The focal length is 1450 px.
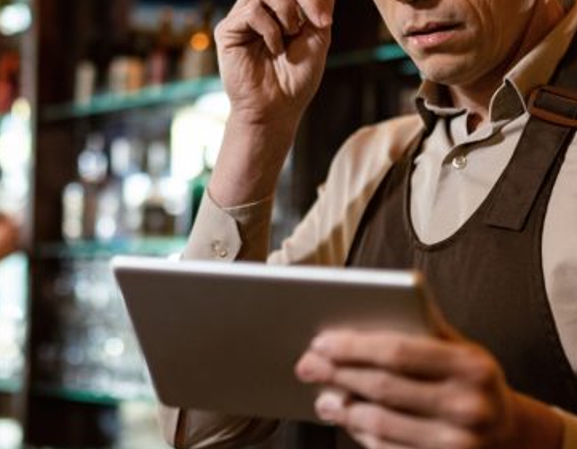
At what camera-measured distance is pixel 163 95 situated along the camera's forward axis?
4056 mm

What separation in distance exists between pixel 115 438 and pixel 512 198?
10.1ft

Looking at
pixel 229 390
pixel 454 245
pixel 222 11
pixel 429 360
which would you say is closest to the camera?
pixel 429 360

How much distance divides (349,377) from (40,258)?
339 cm

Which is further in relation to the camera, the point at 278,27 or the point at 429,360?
the point at 278,27

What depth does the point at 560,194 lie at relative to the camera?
151cm

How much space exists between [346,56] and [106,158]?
1.38 m

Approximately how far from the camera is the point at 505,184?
155 cm

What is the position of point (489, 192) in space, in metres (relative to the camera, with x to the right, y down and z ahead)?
(0.22, -0.03, 1.58)

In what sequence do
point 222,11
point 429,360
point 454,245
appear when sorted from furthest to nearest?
point 222,11 → point 454,245 → point 429,360

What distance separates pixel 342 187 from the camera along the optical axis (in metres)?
1.86

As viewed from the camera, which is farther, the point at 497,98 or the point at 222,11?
the point at 222,11

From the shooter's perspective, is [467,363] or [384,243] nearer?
[467,363]

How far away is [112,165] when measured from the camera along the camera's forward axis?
4424 mm

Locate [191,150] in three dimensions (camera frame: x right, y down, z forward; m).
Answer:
(-0.29, -0.22, 4.25)

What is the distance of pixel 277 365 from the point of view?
3.99 ft

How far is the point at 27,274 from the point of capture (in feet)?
14.1

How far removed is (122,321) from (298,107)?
98.6 inches

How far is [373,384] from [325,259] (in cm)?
84

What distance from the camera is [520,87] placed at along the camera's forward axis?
160 centimetres

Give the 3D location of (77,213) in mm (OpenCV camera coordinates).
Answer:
(-635, -34, 4356)

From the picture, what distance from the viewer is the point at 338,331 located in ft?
3.43

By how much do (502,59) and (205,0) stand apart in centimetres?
272
